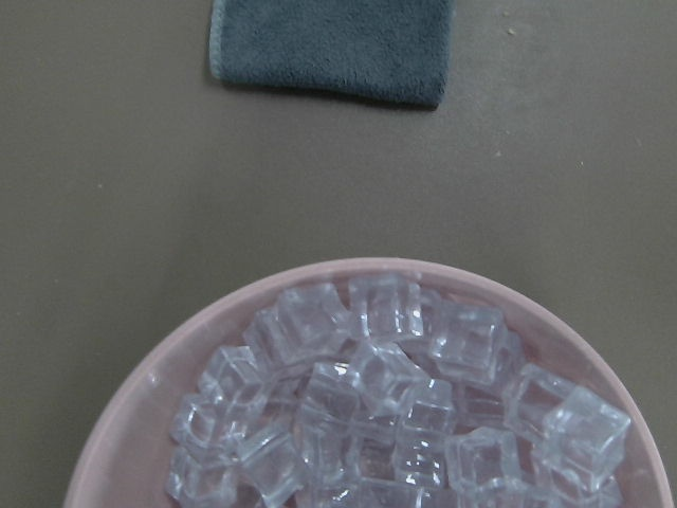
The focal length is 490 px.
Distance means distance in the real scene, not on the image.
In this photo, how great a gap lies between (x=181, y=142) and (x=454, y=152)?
0.146m

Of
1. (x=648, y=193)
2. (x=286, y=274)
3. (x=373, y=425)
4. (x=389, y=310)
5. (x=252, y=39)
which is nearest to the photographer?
(x=286, y=274)

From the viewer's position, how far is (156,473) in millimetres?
193

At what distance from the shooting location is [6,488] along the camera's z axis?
0.805 feet

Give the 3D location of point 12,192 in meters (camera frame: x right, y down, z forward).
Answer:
(-0.170, -0.031, 0.252)

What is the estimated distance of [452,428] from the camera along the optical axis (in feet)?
0.665

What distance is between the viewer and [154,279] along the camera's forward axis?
254 mm

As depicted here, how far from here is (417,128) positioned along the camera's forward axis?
264 millimetres

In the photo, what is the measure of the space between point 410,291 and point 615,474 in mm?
100

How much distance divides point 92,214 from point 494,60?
23.0 centimetres

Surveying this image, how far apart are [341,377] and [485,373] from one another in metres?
0.056

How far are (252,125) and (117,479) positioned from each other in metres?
0.175

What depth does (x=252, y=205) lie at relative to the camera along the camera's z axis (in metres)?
0.258

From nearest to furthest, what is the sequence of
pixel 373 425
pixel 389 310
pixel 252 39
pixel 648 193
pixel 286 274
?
pixel 286 274, pixel 389 310, pixel 373 425, pixel 252 39, pixel 648 193

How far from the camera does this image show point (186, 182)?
0.257m

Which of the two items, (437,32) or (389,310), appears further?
(437,32)

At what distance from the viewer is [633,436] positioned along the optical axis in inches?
6.48

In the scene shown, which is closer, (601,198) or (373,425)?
(373,425)

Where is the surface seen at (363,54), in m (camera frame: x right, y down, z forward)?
(0.012, -0.102, 0.253)

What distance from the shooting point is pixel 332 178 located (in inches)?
10.26

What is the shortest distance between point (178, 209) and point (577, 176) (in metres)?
0.216

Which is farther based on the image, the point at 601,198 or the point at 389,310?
the point at 601,198

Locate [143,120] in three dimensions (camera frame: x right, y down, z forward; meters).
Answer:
(-0.103, -0.070, 0.257)
